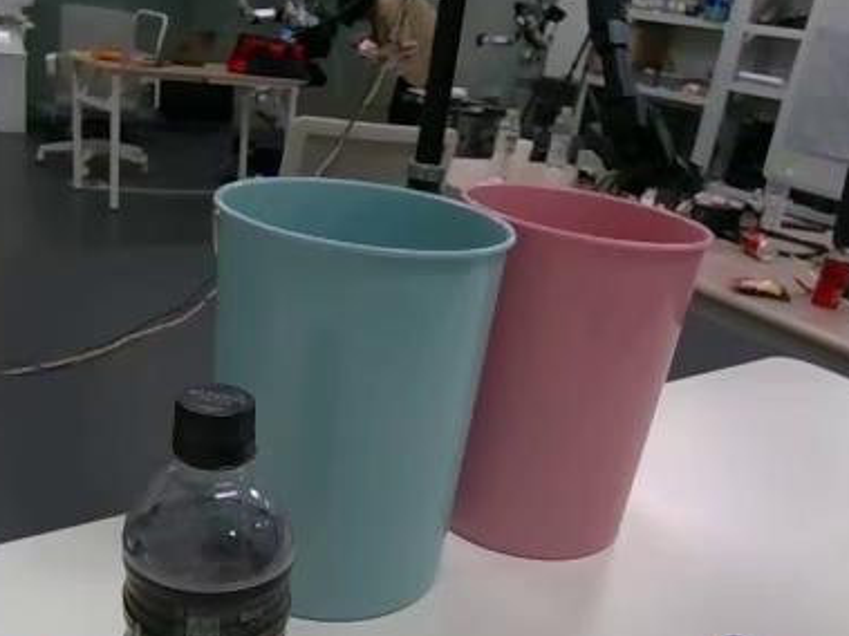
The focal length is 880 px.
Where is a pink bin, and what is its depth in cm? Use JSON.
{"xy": [588, 321], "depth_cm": 51.9}
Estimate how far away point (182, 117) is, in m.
6.544
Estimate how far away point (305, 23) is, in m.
5.675
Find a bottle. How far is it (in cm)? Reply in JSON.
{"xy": [207, 601], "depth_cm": 32.8}
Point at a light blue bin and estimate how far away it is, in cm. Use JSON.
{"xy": [364, 345], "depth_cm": 43.0}
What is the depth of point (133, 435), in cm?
243.7
